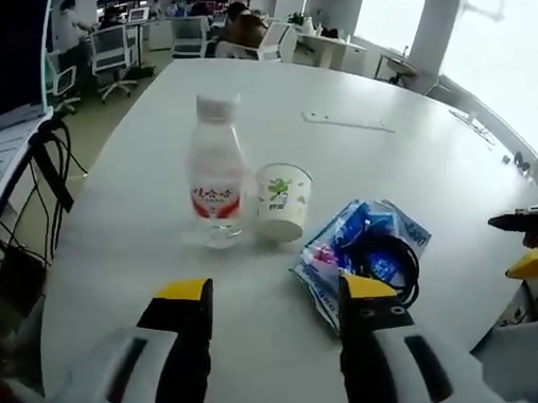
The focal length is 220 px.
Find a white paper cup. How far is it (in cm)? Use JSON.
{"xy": [284, 184], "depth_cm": 25.7}
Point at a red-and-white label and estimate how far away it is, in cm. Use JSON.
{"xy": [219, 202], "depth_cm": 18.5}
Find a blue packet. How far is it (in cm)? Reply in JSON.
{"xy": [323, 262], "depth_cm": 22.3}
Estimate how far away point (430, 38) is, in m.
2.016
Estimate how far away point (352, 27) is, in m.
3.723
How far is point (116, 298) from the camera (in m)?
0.171
